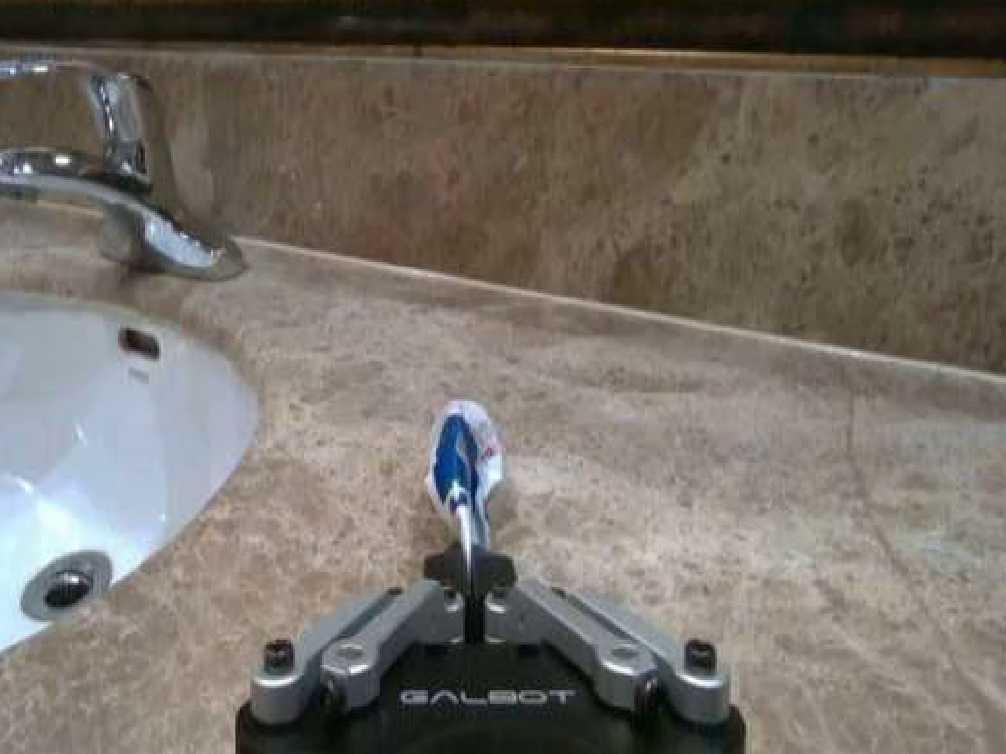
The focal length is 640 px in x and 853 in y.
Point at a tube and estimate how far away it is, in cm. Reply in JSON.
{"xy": [458, 450], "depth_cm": 24.1}
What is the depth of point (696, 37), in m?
0.382
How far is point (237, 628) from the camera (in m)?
0.224
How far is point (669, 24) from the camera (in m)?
0.385
